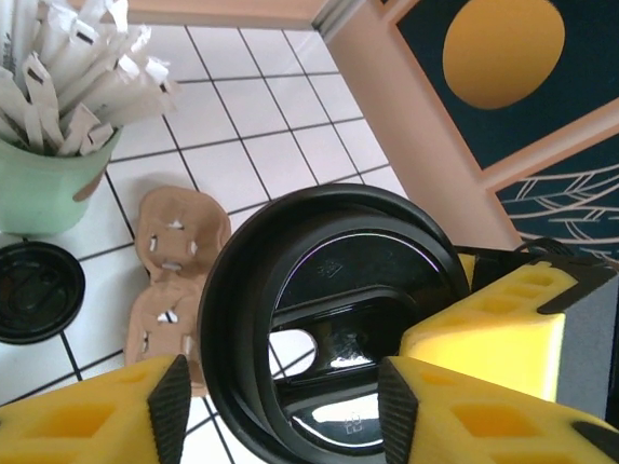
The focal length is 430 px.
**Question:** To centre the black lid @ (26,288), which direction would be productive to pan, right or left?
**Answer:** left

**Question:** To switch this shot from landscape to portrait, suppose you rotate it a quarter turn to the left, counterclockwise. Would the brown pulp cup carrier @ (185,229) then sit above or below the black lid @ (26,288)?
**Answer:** above

